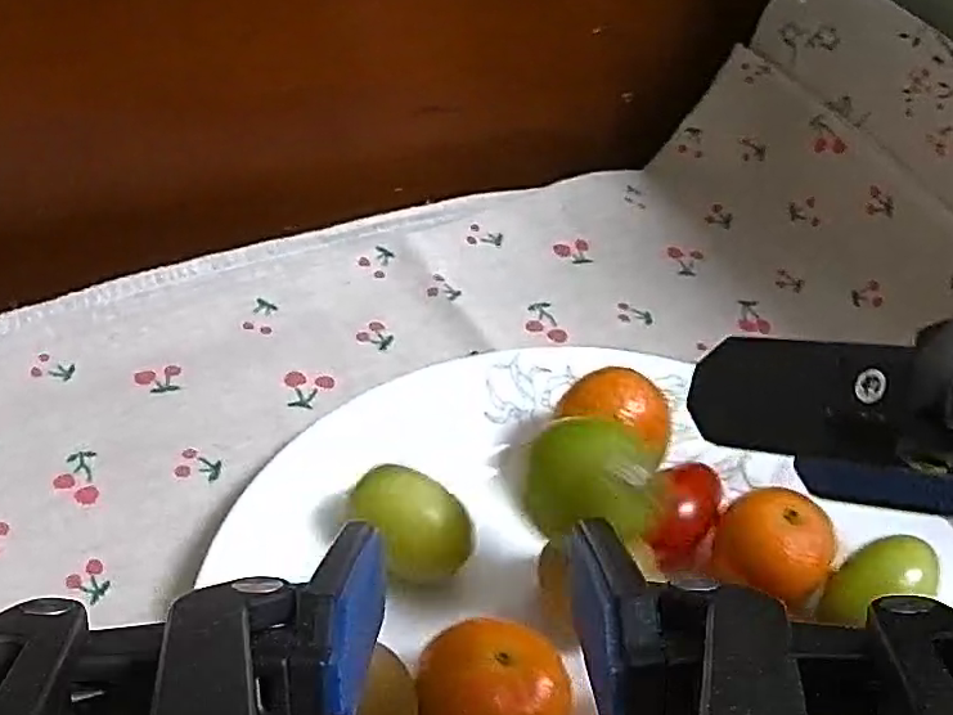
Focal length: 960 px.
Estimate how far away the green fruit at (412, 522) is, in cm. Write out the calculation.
Physical span ≈ 3.0 cm
Opposite edges: (373, 469), (451, 574)
Apparent span = √((451 - 373)² + (574 - 469)²) = 131 px
Distance = focal length · physical span / apparent span = 960 · 3.0 / 131 = 22.0 cm
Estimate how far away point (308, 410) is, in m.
0.266
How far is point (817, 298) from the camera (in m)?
0.338
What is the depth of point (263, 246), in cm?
31.4
